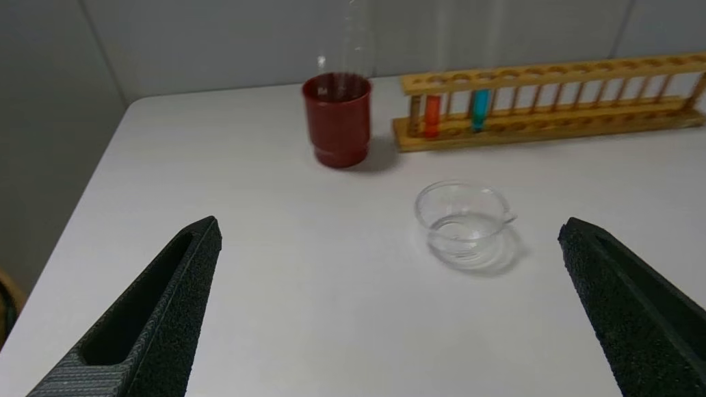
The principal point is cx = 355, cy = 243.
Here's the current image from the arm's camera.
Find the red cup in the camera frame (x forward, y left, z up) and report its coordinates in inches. (19.2, 1.2, 5.6)
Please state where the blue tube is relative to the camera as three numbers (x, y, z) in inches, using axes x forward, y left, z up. (21.4, -6.0, 6.5)
